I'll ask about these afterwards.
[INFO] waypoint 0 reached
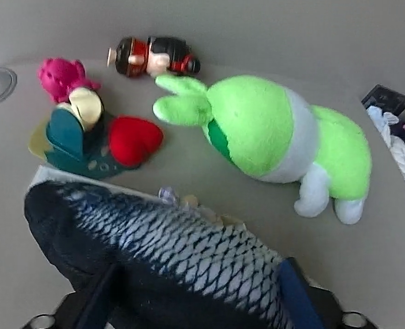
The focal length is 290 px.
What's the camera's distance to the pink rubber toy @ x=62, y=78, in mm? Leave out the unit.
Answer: 233
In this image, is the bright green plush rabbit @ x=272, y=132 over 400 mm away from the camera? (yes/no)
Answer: no
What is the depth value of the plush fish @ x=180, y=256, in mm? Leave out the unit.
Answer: 110
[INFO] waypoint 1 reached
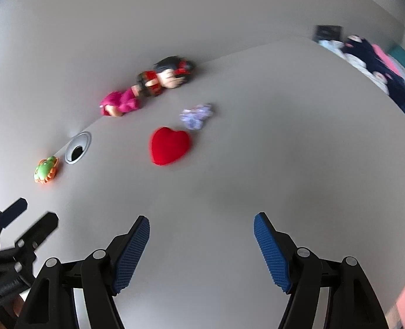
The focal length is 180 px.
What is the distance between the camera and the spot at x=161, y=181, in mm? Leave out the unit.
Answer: 199
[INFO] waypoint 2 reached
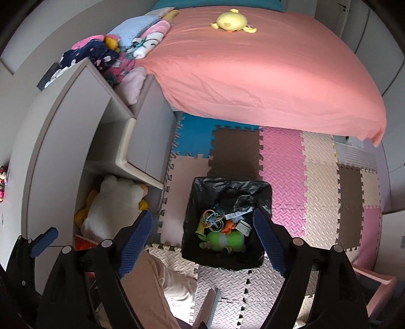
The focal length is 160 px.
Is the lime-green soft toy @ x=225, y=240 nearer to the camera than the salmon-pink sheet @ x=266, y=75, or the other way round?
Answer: salmon-pink sheet
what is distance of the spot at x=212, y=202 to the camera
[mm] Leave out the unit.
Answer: 714
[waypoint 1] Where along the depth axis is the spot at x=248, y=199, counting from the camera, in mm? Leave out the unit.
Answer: 173
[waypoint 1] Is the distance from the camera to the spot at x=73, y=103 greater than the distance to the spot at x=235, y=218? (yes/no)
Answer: yes
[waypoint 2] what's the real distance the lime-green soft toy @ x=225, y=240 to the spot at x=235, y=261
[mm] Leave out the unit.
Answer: 128
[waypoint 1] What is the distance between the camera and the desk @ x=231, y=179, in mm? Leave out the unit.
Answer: 186
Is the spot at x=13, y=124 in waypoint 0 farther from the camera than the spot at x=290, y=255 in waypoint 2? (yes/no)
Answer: yes
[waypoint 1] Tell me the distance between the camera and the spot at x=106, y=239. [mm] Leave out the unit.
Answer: 176
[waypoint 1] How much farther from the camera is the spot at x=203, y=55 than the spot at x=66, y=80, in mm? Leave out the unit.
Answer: 90
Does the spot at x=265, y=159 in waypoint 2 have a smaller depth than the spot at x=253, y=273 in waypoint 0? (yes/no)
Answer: no
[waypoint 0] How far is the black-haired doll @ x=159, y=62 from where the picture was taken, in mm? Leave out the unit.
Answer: 277
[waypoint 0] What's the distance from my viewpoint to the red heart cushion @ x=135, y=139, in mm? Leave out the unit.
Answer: 230
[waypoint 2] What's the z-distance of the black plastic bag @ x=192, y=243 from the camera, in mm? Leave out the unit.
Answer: 632
